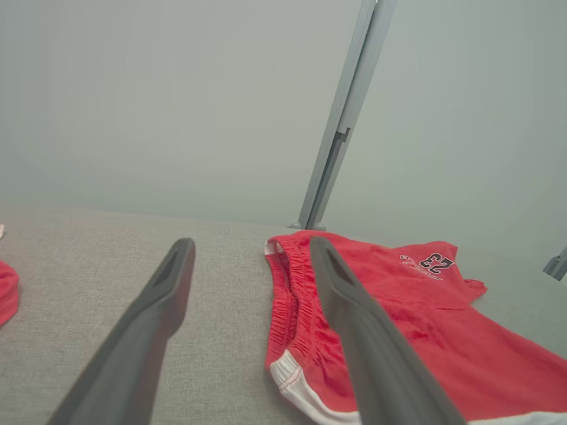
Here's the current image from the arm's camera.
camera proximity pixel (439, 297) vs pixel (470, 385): pixel (470, 385)
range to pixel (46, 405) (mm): 152
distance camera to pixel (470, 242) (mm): 959
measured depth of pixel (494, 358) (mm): 269
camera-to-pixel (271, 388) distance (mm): 202
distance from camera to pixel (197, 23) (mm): 534
